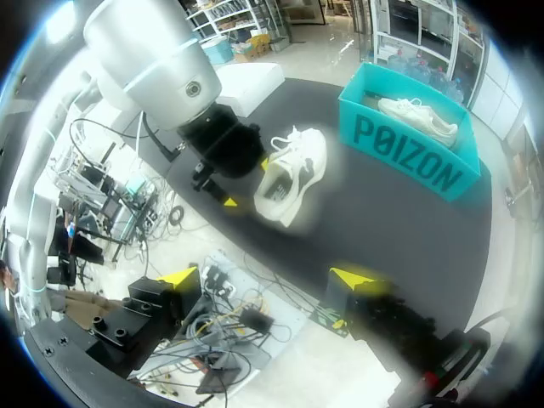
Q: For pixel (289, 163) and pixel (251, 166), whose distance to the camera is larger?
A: I think pixel (289, 163).
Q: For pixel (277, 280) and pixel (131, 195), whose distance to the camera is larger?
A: I think pixel (131, 195).
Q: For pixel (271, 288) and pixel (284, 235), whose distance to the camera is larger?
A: I think pixel (271, 288).
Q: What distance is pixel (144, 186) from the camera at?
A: That's 179.7 centimeters.
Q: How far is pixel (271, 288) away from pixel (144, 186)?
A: Roughly 184.7 centimeters in a straight line.
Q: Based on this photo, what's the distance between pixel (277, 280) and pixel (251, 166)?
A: ~96.6 centimeters
